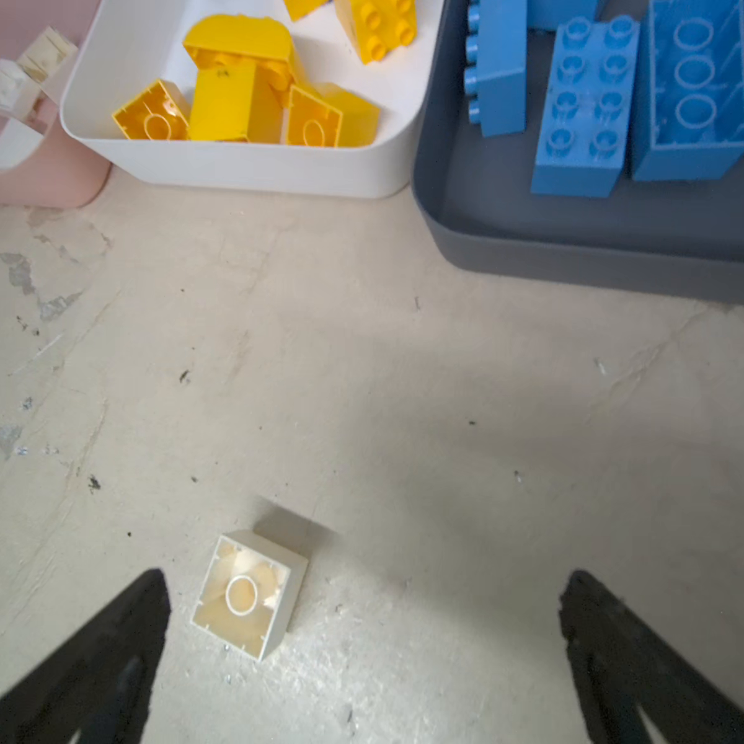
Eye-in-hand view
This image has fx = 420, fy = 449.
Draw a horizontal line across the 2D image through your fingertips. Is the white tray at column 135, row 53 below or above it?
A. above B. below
A.
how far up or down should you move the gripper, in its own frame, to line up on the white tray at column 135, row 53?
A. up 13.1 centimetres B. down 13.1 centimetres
A.
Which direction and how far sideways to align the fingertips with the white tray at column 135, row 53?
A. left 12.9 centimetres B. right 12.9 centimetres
A.
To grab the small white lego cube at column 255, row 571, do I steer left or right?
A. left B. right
A.
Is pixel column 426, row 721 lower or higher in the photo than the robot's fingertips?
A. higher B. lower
B.
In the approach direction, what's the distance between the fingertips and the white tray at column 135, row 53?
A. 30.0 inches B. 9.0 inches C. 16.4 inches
B.
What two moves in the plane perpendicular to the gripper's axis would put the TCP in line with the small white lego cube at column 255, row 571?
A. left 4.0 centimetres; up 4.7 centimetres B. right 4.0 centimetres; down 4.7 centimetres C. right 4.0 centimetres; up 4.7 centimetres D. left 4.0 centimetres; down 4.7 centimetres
D.
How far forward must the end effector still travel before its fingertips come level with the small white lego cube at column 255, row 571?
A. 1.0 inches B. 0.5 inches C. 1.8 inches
C.
